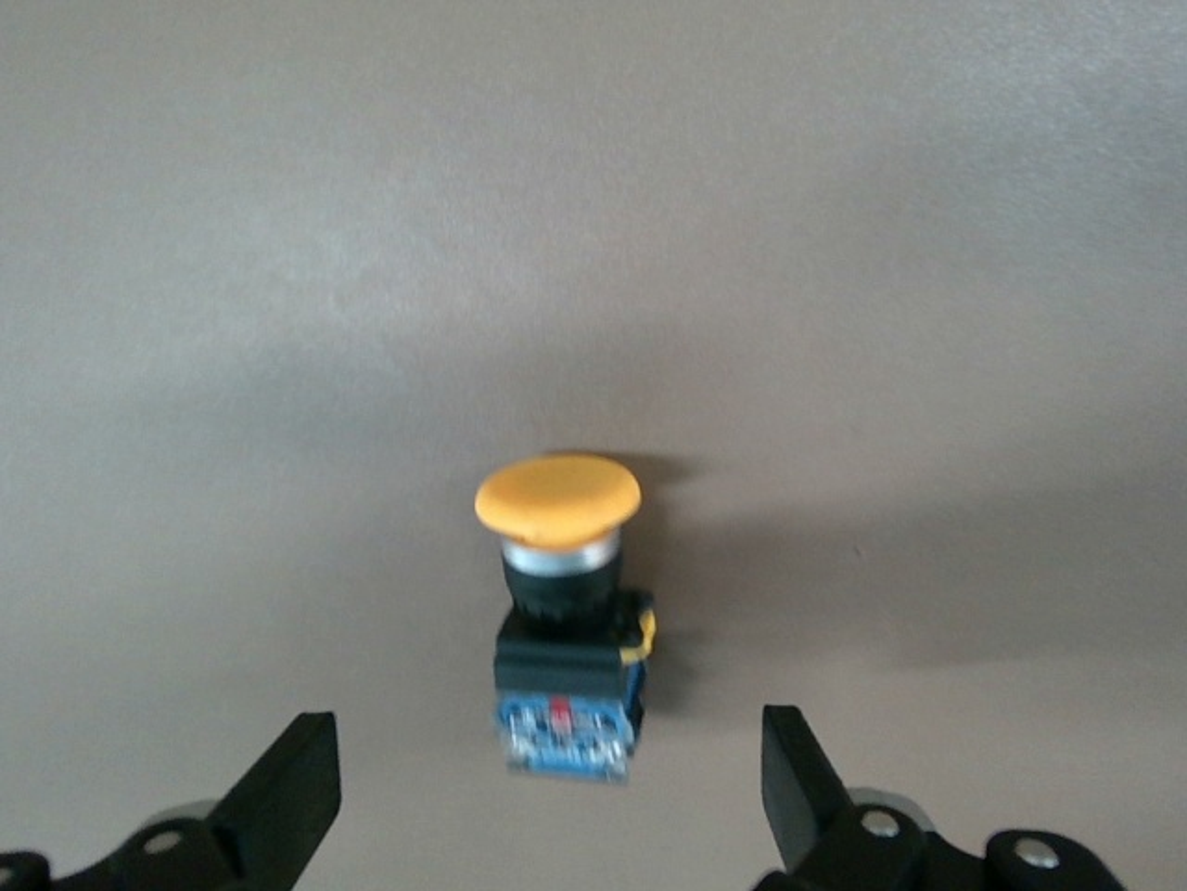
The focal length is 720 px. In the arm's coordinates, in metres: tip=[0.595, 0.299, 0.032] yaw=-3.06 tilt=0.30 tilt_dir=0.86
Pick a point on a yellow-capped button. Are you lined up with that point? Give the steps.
Yellow-capped button: pixel (562, 613)
Where the gripper would land: (567, 693)
Error right in the picture ≈ 0.000 m
Error up in the picture ≈ 0.021 m
Picture right, in the arm's axes = (cos(yaw), sin(yaw)) = (cos(-3.06), sin(-3.06)) = (-0.997, -0.082)
Picture up, in the arm's axes = (-sin(yaw), cos(yaw)) = (0.082, -0.997)
Move = error right × picture right + error up × picture up = 0.000 × (-0.997, -0.082) + 0.021 × (0.082, -0.997) = (0.002, -0.021) m
New position = tip + move = (0.595, 0.299) + (0.002, -0.021) = (0.597, 0.278) m
Length of the move = √(0.002² + (-0.021)²) = 0.021 m
Lined up (within 0.02 m)? 0.021 ≥ 0.02, so no
